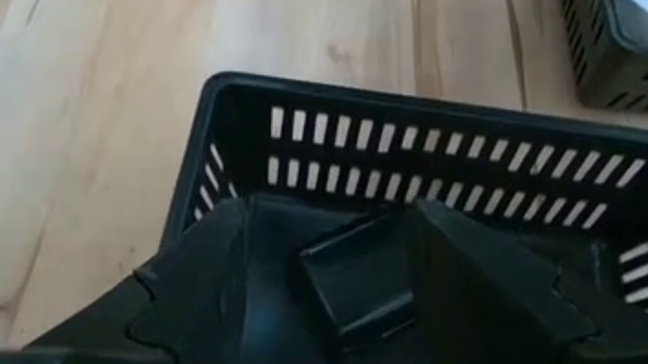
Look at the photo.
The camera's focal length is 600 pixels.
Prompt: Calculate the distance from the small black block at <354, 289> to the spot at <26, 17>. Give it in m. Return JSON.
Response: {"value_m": 0.184}

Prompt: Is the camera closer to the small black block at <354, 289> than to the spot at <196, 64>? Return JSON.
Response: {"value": true}

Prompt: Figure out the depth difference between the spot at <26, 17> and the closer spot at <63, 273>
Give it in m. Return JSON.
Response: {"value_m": 0.046}

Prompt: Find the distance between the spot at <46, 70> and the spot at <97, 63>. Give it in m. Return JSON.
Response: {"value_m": 0.021}

